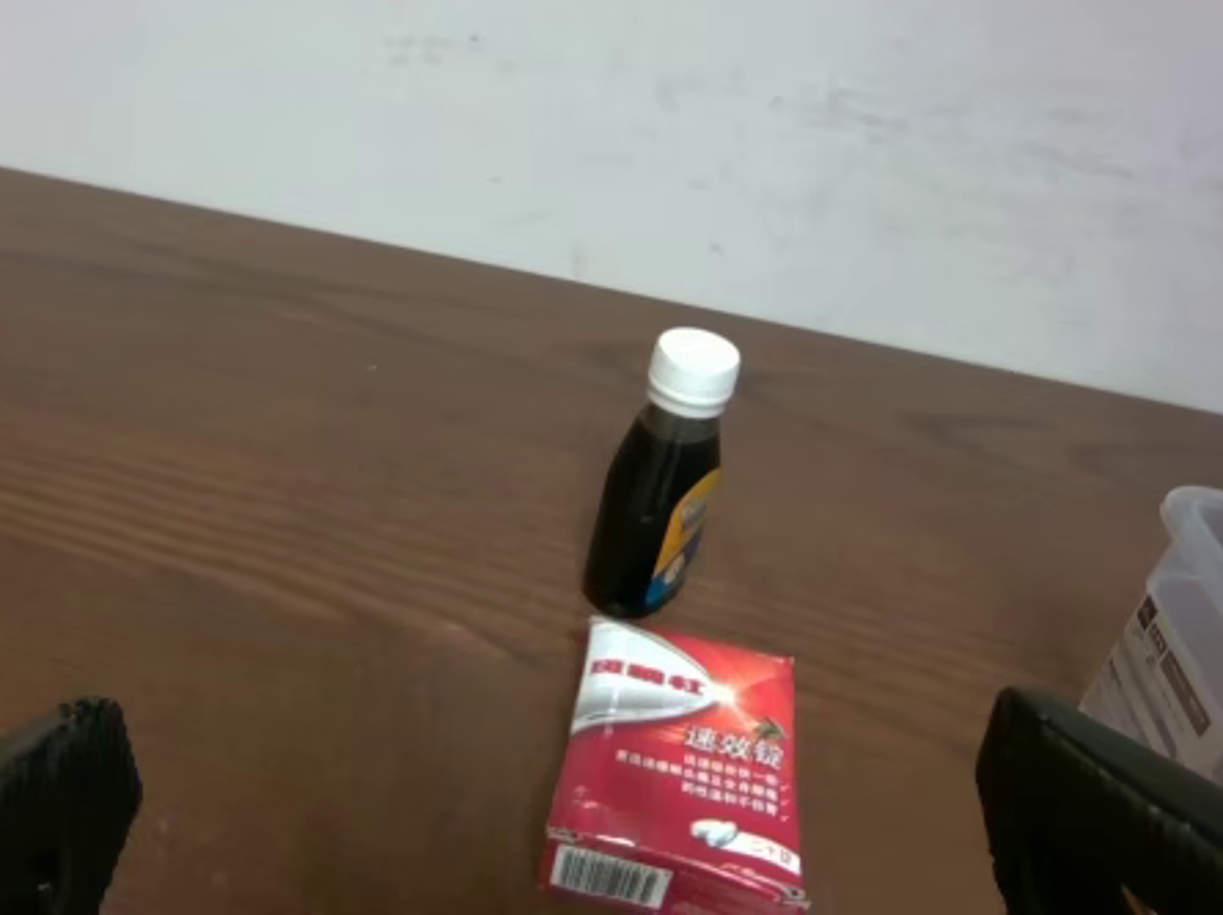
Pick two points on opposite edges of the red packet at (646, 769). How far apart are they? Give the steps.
Real size: about 6.5 cm
Edges: (566, 752), (795, 801)
Size in pixels = sqrt((795 - 566)^2 + (801 - 752)^2) = 234 px
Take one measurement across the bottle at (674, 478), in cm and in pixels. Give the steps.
Real size: about 3.7 cm
Edges: (615, 459), (712, 490)
Size in pixels = sqrt((712 - 615)^2 + (490 - 459)^2) = 102 px
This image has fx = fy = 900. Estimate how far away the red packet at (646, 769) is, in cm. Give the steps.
Depth = focal length * real size / size in pixels = 900 * 6.5 / 234 = 25.0 cm
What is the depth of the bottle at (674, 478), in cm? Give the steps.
Depth = focal length * real size / size in pixels = 900 * 3.7 / 102 = 32.6 cm
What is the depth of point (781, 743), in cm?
26.4
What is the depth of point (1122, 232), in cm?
53.1
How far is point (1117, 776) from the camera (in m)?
0.073
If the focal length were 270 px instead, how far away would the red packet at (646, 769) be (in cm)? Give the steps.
Depth = focal length * real size / size in pixels = 270 * 6.5 / 234 = 7.5 cm
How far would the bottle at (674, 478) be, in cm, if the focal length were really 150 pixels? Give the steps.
Depth = focal length * real size / size in pixels = 150 * 3.7 / 102 = 5.4 cm
